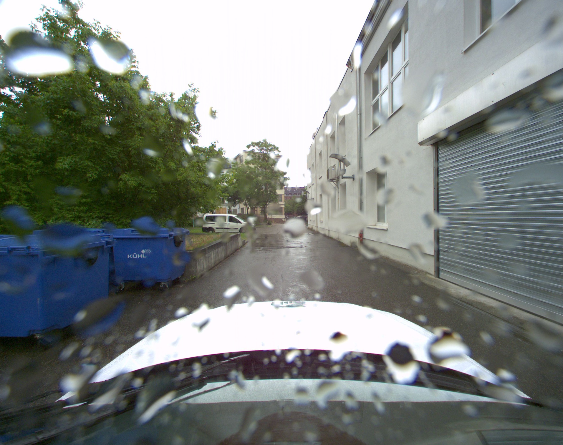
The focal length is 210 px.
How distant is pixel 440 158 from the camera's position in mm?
4861

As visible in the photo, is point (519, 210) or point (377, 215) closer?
point (519, 210)

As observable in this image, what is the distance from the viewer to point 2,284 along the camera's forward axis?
96.8 inches

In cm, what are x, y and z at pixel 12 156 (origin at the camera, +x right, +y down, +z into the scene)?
(-759, -177, 586)

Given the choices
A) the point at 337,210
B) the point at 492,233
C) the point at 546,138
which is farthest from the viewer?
the point at 337,210

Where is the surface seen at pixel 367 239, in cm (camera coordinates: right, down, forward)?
(352, 76, 906)

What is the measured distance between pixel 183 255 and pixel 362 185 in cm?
765

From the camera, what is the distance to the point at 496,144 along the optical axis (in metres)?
3.64

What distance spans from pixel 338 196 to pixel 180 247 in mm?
9809

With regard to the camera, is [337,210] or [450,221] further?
[337,210]

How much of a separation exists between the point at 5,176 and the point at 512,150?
1220 cm

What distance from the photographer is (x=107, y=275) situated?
3293mm

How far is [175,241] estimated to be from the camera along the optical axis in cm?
453

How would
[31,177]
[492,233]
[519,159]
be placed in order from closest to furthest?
1. [519,159]
2. [492,233]
3. [31,177]

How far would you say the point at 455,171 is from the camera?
4.43m

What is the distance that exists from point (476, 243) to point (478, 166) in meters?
1.44

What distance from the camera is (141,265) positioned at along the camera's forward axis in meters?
4.24

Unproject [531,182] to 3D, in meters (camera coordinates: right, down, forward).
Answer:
(3.67, -0.57, 3.14)

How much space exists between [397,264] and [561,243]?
3.74 metres

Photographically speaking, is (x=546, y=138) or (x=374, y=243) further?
(x=374, y=243)

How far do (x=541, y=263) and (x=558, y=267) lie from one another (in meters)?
0.19

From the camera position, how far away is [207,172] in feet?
34.9

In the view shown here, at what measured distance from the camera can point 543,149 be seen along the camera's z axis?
117 inches
